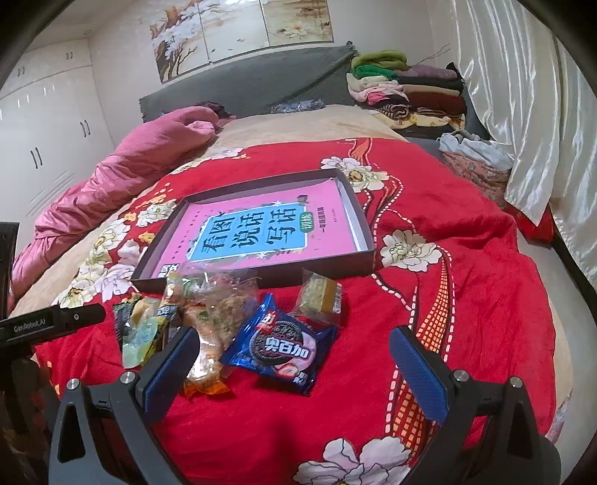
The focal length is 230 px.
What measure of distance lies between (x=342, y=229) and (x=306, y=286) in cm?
12.2

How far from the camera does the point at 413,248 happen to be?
27.6cm

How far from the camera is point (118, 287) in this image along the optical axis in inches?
10.30

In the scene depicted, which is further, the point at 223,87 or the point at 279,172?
the point at 223,87

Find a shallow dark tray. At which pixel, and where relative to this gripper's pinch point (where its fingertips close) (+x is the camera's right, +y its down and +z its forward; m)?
[368,238], offset (0.077, -0.061, 0.112)

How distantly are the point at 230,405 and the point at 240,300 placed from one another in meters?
0.092

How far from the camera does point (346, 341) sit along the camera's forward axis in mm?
184

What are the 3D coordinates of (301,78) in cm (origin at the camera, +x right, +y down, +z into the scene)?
(4.6, -160.4, 153.7)

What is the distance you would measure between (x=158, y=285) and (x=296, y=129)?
89.5 centimetres

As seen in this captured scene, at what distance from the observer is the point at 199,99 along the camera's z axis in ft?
5.379

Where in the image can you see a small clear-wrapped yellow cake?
(320, 294)

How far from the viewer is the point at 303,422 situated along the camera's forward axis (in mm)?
145

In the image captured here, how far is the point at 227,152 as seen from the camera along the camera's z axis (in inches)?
26.63

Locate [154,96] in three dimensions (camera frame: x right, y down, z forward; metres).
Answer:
(-1.483, -1.724, 1.579)

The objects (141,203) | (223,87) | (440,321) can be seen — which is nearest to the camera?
(440,321)

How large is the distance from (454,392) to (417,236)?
25.8 centimetres

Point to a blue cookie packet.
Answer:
(282, 344)

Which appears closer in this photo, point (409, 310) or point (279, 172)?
point (409, 310)

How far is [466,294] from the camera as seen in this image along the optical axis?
192 mm

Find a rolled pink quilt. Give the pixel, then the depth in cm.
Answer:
[123,168], 60.3 cm

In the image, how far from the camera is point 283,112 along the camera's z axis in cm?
156.6
